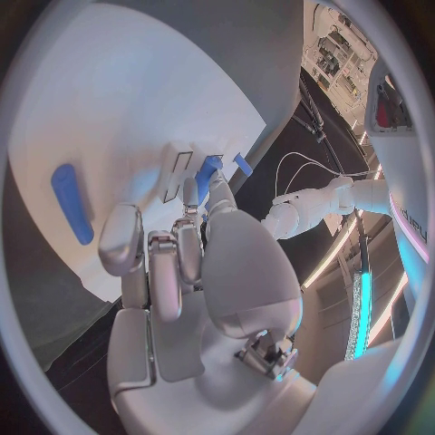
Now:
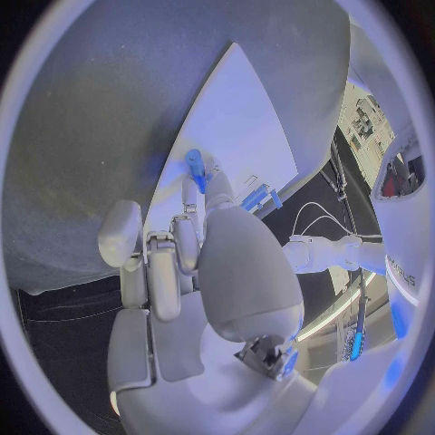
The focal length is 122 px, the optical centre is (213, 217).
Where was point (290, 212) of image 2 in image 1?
[267, 168]
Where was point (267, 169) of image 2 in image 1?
[213, 132]
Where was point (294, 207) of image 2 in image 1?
[271, 163]
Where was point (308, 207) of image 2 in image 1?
[287, 158]
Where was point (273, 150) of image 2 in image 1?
[207, 101]
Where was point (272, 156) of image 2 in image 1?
[211, 110]
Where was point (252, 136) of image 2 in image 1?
[136, 94]
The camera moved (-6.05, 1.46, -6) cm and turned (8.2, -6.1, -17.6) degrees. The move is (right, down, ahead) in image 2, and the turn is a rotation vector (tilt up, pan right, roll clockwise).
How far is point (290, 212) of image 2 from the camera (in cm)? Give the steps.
Match in image 1: (267, 168)
Lens distortion: too large to triangulate
Estimated depth ≈ 69.8 cm
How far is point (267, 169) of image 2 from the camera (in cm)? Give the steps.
Match in image 1: (213, 132)
Lens distortion: too large to triangulate
Estimated depth ≈ 19.3 cm
